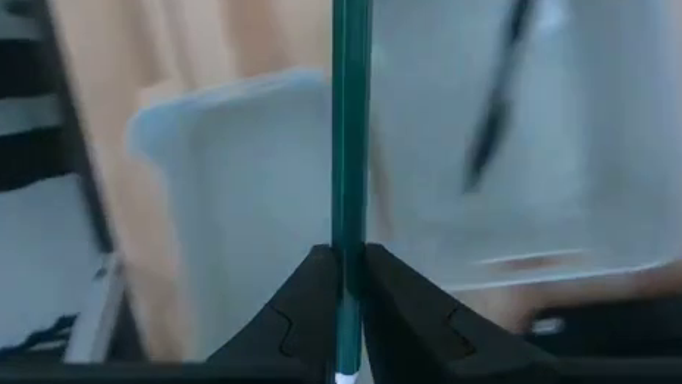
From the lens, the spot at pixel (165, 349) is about 39.2 cm away.
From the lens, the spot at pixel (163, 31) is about 34.7 cm away.
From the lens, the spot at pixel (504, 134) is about 31.4 cm away.
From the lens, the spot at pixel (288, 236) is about 35.1 cm away.
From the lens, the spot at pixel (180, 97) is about 35.3 cm away.
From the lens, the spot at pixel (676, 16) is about 29.0 cm away.
